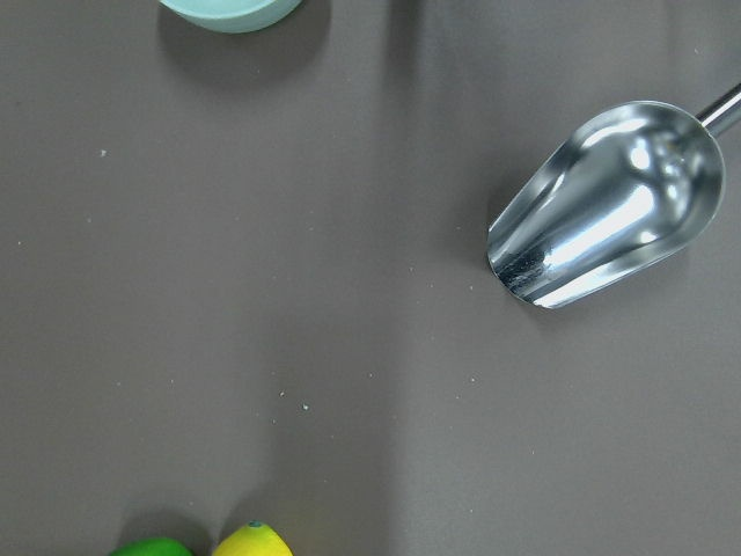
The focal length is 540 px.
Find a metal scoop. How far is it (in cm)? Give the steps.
Position in the image: (631, 188)
Opposite edges: (589, 122), (658, 261)
Span in pixels = √((658 − 589)² + (261 − 122)²) = 155 px
True span ≈ 9.7 cm
Distance = focal length × true span ÷ span in pixels = 540 × 9.7 ÷ 155 = 33.8 cm
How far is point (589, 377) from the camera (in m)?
0.360
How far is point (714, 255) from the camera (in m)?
0.355
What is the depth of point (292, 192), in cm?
39.3
